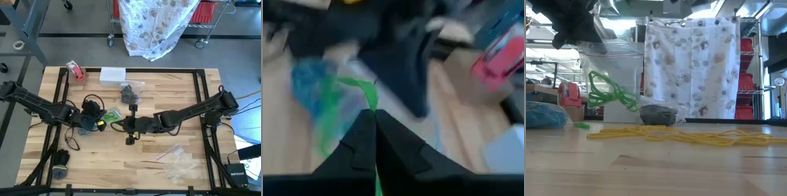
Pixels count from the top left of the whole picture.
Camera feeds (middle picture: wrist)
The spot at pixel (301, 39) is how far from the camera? About 14.0 cm
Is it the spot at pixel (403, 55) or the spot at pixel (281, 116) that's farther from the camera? The spot at pixel (281, 116)
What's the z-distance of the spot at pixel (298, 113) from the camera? About 35.7 cm
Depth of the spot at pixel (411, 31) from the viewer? About 18.9 cm
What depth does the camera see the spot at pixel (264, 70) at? About 37.4 cm
